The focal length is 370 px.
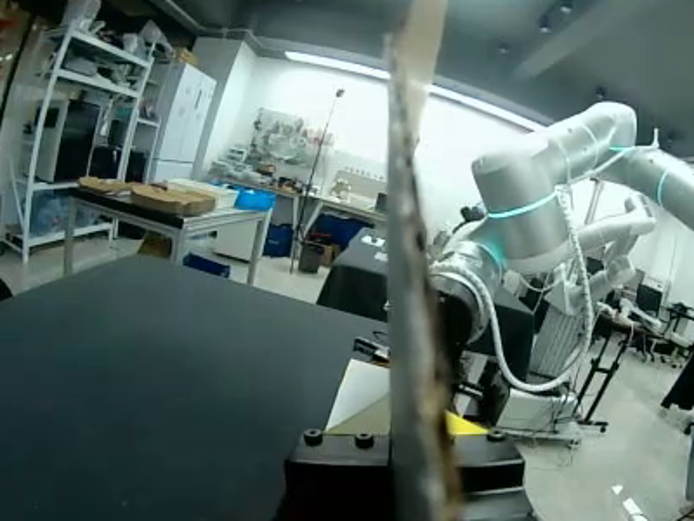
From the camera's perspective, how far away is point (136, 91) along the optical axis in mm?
2691

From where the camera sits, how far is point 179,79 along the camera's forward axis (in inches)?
123.27

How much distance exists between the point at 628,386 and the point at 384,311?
9.658ft

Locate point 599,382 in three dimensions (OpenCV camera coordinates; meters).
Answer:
(2.091, 1.040, 2.410)

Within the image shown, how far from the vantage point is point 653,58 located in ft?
7.260

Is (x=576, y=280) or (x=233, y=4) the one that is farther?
(x=233, y=4)

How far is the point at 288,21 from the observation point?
12.651 feet

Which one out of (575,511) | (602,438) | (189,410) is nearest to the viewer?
(189,410)

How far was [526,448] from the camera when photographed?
1.523 m

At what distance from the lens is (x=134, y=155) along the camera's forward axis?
3.125m

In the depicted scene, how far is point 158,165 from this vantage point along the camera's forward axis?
3370mm

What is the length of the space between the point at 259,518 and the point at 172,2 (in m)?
4.509

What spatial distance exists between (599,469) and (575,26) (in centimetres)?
323.4

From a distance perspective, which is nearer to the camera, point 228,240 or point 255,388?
point 255,388

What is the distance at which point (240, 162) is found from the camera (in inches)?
179.95

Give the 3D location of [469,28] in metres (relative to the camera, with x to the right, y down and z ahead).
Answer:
(1.319, -2.751, 3.486)

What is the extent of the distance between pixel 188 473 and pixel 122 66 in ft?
11.918

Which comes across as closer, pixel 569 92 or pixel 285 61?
pixel 569 92

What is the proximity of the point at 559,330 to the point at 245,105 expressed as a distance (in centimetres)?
461.3

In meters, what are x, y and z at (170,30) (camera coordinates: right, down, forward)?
(-2.242, -2.738, 3.397)

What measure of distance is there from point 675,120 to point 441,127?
3.290m

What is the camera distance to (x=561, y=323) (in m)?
1.671

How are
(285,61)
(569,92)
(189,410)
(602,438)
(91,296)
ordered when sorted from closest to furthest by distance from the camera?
(189,410), (91,296), (602,438), (569,92), (285,61)
